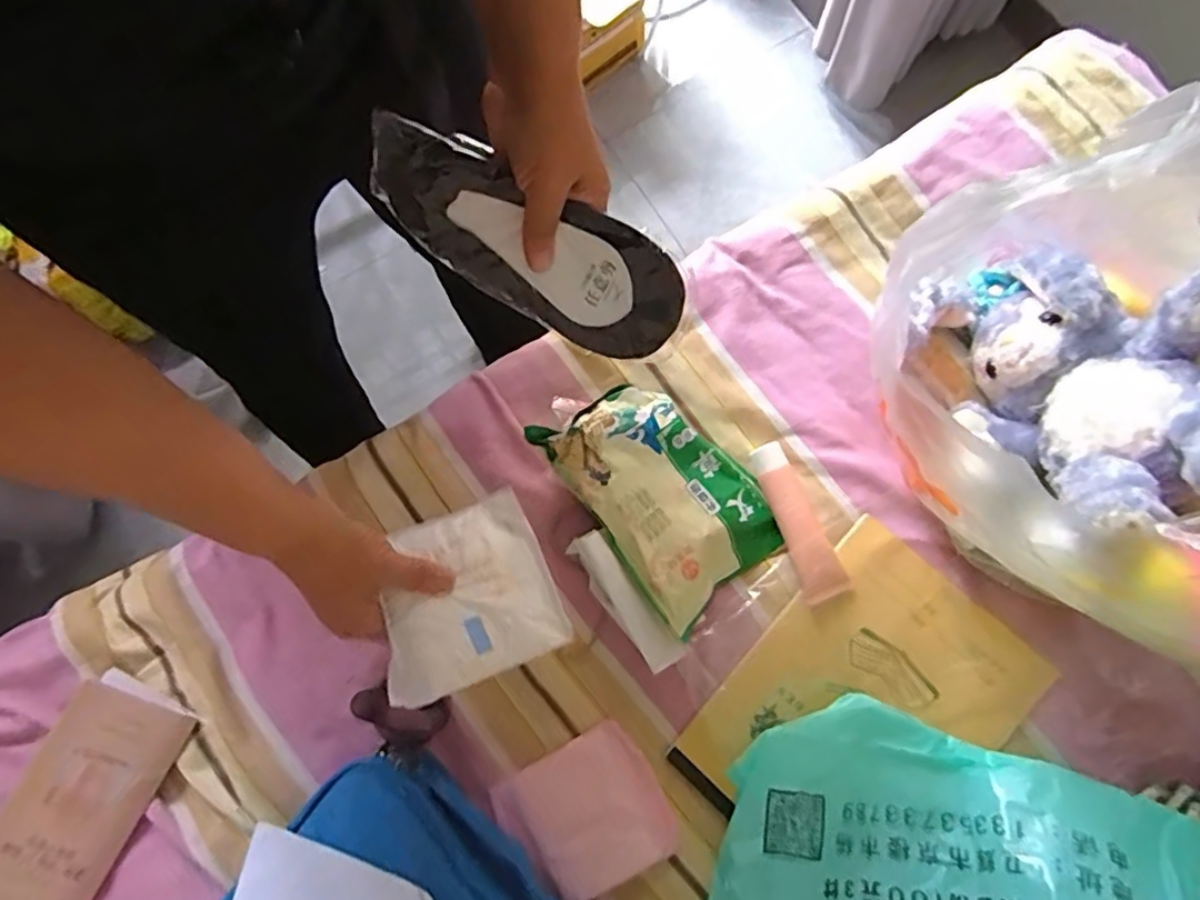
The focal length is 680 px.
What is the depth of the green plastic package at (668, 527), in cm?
54.8
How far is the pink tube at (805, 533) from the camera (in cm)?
56.0
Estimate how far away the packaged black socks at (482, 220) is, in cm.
43.8
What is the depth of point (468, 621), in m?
0.476
